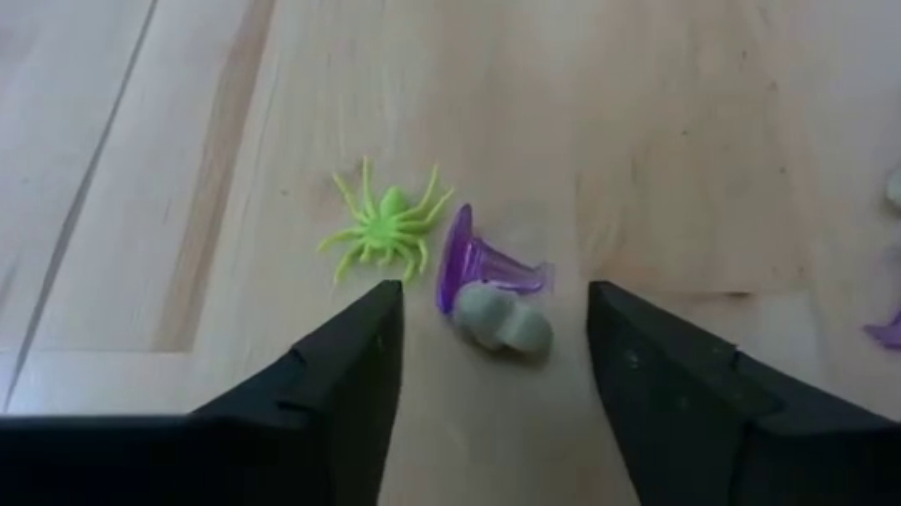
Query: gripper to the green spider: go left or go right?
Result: left
